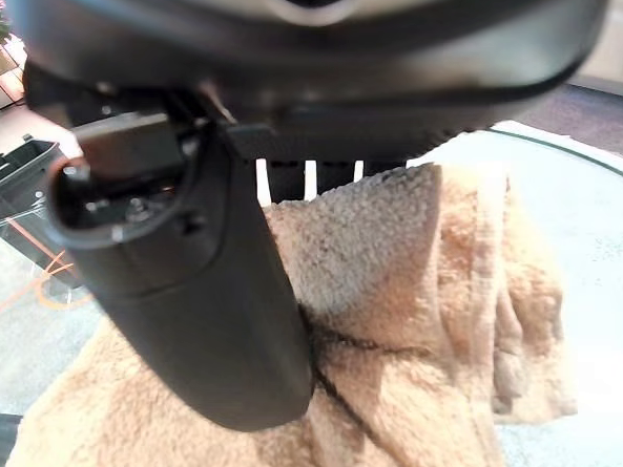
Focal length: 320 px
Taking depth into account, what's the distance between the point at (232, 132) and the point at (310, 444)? 8.8 cm.
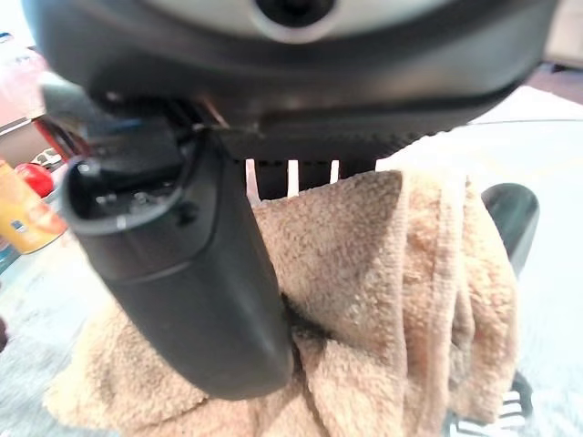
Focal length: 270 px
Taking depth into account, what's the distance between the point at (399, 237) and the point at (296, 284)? 3.5 cm.
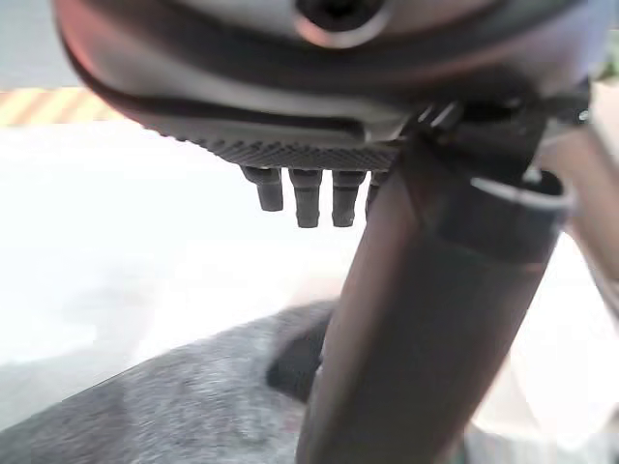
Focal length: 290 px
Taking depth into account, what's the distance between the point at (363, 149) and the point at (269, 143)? 2.1 cm.
